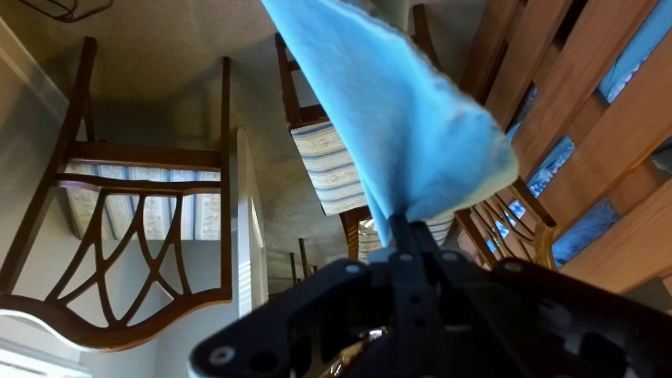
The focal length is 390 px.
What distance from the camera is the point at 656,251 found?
80.6cm

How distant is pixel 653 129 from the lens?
778 mm

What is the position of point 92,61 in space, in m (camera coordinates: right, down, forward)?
(-0.729, -0.386, 1.141)

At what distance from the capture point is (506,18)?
1.191 meters

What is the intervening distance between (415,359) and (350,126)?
10.4cm

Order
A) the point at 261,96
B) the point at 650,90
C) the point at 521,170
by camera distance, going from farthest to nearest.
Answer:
the point at 261,96 > the point at 521,170 > the point at 650,90

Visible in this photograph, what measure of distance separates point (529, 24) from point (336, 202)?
807mm

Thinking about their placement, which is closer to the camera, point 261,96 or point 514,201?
point 514,201

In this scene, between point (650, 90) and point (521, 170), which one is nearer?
point (650, 90)

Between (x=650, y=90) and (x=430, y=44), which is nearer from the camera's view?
(x=650, y=90)

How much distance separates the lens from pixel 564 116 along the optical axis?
104.2 centimetres

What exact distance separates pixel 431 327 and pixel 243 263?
136.2 cm

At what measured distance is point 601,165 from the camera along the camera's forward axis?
3.050 ft

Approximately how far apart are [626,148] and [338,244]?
1.986 meters

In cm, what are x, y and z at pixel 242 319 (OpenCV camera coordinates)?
(-2.4, 3.2, 9.7)

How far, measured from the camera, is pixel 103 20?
112.1 cm

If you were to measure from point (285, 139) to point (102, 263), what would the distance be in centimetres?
91.4

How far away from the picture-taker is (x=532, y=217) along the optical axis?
0.921 metres

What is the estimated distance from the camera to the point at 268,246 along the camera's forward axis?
2.542 meters

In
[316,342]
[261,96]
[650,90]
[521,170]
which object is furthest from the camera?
[261,96]

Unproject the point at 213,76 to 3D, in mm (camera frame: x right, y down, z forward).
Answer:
(-434, -400, 1338)

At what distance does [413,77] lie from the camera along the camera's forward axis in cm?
15.3

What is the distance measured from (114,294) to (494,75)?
1.398 meters
